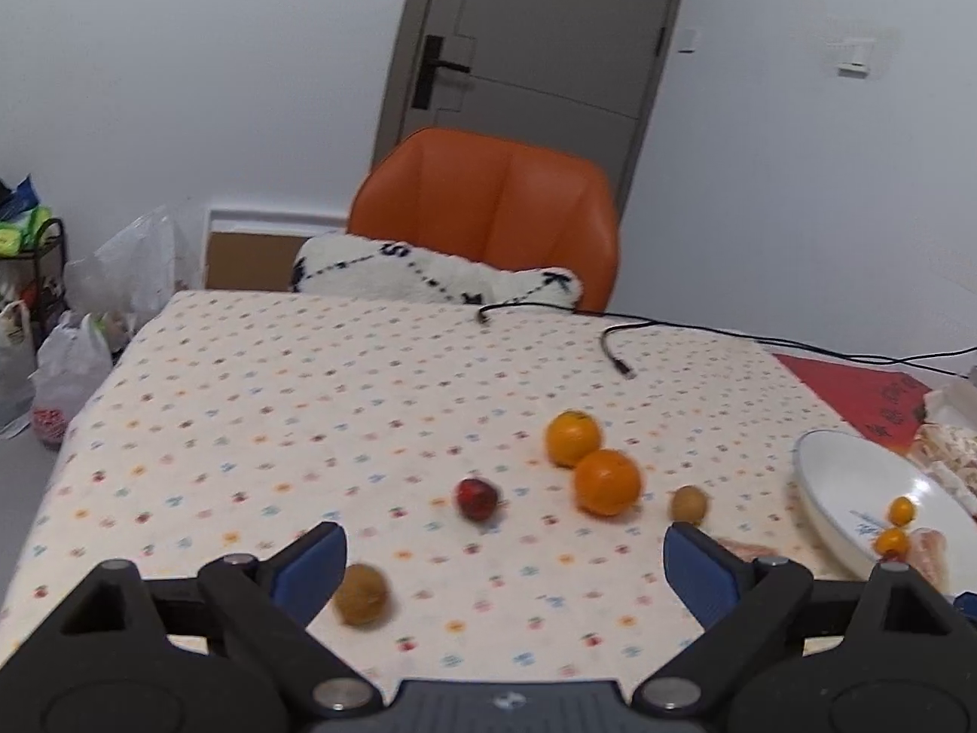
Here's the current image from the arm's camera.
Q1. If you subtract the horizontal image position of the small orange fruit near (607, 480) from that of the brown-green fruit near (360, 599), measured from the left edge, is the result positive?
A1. No.

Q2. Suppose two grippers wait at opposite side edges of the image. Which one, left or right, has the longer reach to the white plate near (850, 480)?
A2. Left.

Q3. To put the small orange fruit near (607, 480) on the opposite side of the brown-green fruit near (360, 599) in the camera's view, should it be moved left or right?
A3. Left.

